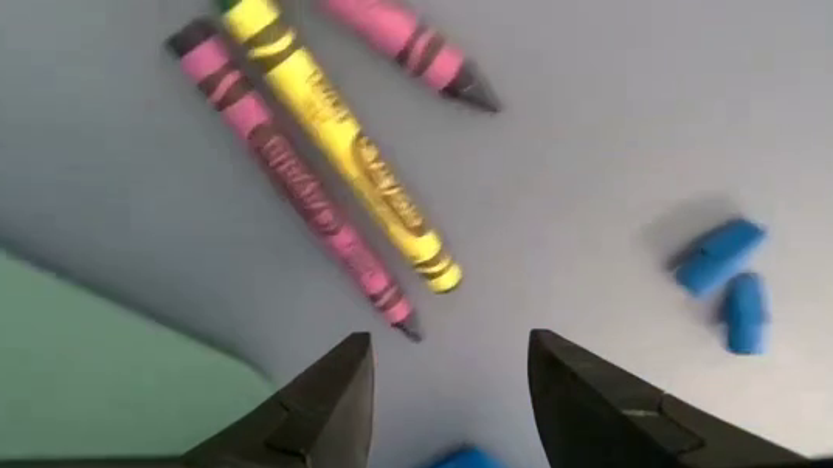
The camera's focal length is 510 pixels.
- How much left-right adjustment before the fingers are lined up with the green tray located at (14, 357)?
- Left 10.9 cm
